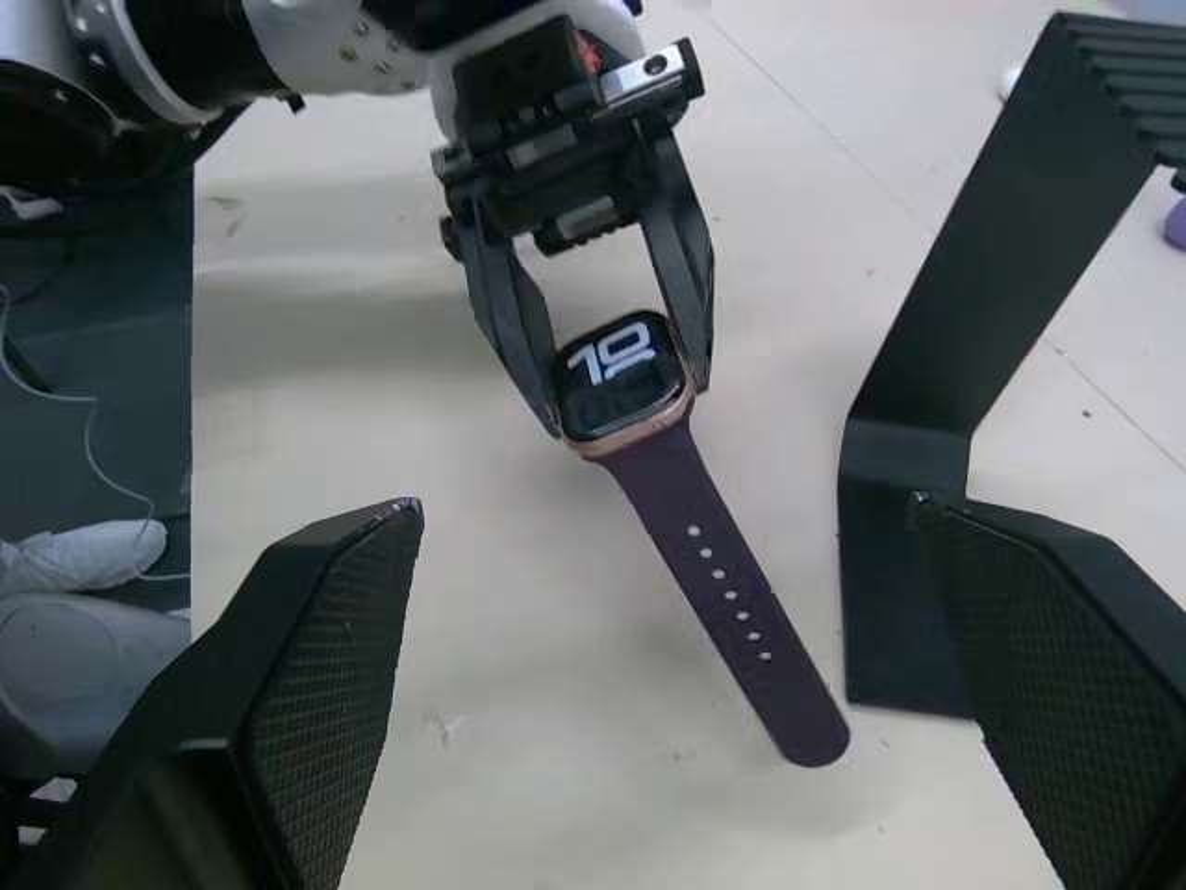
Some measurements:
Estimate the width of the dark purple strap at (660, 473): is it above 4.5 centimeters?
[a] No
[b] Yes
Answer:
a
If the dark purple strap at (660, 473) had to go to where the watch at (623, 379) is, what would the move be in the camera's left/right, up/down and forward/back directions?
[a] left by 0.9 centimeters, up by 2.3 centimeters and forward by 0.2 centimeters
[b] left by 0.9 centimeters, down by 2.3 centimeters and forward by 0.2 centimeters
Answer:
a
